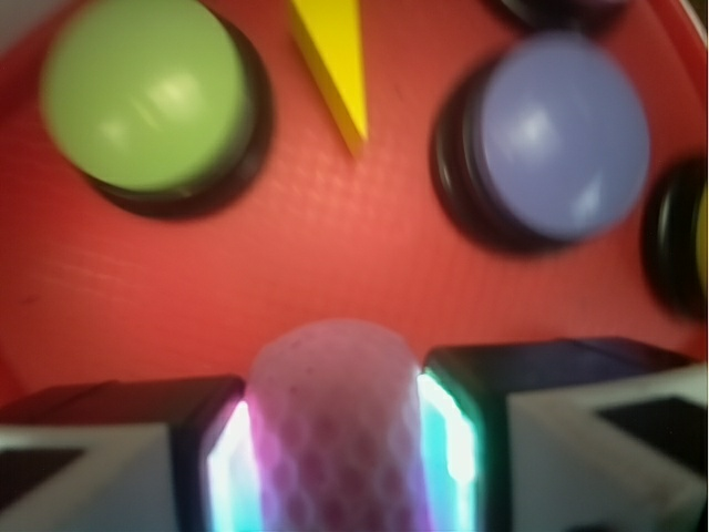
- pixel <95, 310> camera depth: 152 millimetres.
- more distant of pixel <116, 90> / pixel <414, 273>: Pixel <414, 273>.
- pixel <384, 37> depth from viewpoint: 152 millimetres.
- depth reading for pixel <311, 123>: 153 millimetres.
